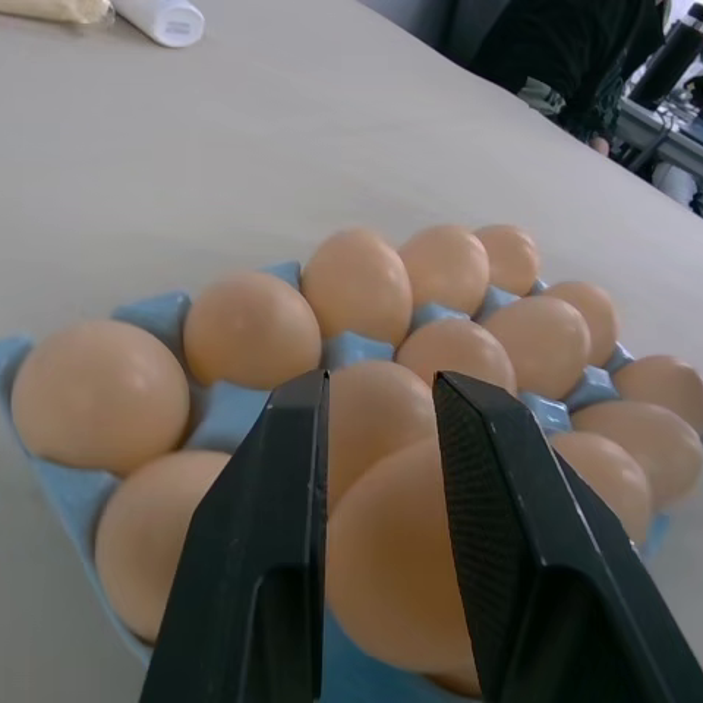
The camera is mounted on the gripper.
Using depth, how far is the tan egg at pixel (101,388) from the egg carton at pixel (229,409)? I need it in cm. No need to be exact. 3 cm
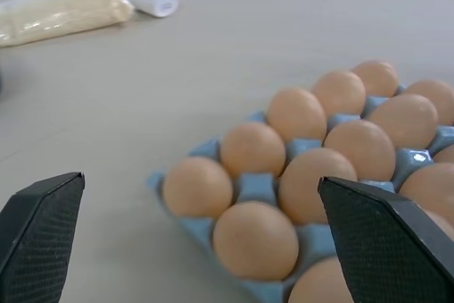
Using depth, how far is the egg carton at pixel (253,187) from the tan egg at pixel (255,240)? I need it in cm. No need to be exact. 4 cm
